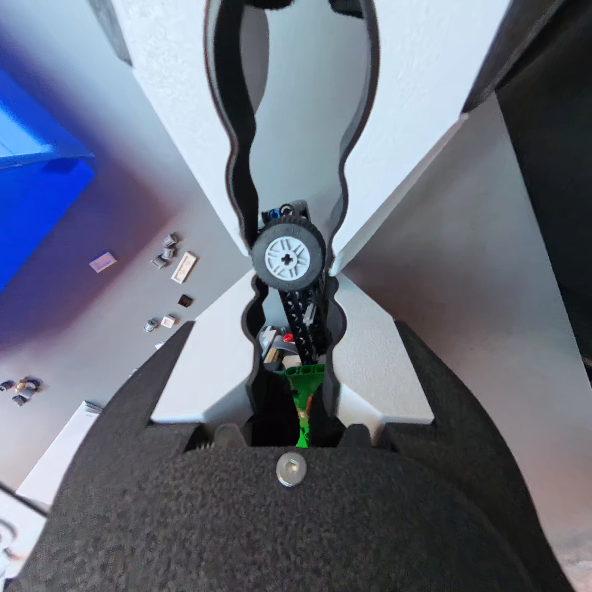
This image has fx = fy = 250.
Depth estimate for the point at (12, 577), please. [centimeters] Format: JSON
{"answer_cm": 34.2}

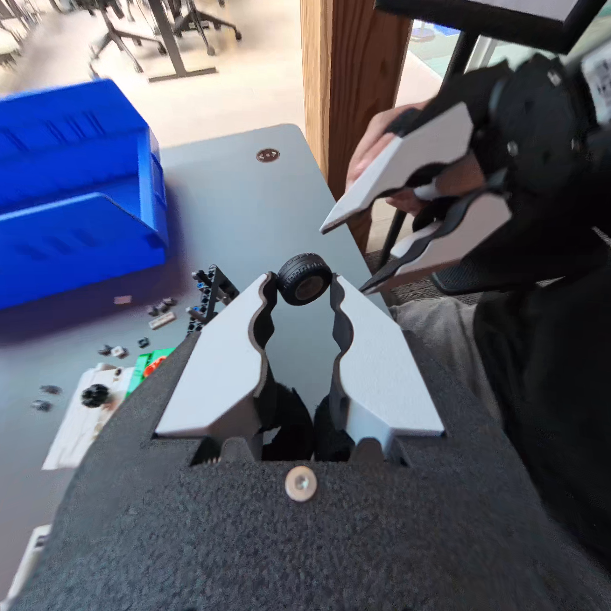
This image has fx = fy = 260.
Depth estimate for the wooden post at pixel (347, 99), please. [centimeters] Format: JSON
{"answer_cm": 54.3}

